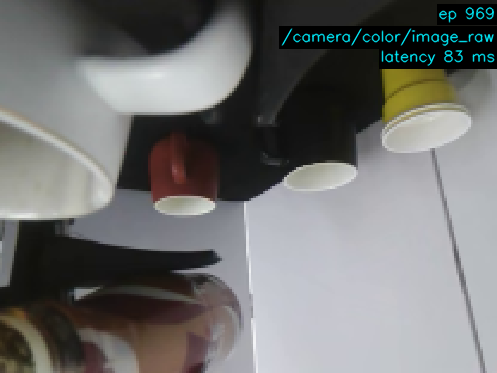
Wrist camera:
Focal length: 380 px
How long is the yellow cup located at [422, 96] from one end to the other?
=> 4 in
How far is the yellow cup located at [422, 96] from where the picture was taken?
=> 13 in
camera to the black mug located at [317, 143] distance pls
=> 16 in
